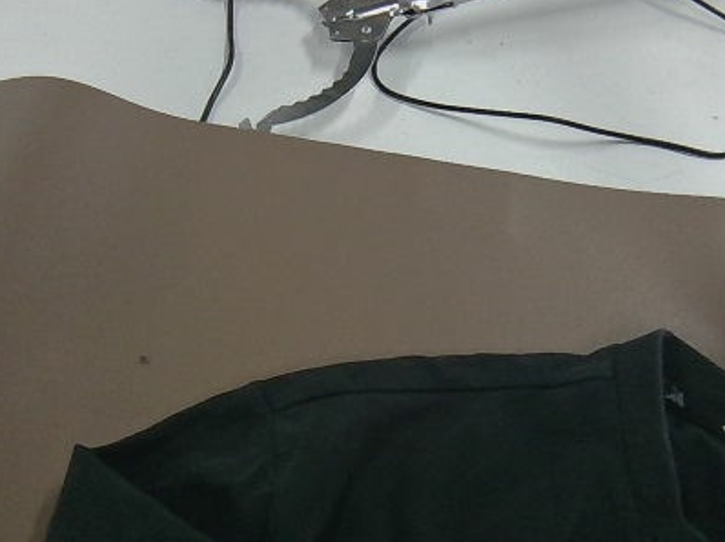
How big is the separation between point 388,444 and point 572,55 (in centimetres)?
38.1

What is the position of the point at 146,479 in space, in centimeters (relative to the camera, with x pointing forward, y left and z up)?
(26.1, 6.7, -6.5)

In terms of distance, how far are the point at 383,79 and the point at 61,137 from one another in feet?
0.800

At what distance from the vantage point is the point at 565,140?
0.521 m

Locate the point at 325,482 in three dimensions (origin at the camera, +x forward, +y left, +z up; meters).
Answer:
(0.258, 0.011, -0.065)

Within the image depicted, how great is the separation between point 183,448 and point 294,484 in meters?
0.039

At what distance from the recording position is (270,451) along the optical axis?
0.868 feet

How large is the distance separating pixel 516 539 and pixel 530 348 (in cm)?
7.5

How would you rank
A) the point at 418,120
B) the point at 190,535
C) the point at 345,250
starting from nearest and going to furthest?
1. the point at 190,535
2. the point at 345,250
3. the point at 418,120

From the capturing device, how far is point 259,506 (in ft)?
0.830

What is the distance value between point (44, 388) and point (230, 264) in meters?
0.079

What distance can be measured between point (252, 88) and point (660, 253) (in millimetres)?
291

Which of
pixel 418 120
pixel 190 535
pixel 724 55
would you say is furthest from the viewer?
pixel 724 55

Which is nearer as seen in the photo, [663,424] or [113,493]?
[113,493]

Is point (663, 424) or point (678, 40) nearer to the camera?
point (663, 424)

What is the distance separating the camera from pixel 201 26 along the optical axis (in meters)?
0.562

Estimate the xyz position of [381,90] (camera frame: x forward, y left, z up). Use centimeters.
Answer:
(53.4, -1.2, 11.3)

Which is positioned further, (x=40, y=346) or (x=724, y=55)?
(x=724, y=55)

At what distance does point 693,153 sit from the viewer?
0.519 meters

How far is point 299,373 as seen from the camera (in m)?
0.286

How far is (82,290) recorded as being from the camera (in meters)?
0.309

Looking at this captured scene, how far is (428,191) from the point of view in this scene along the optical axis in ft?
1.134

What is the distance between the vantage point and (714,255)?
1.090ft
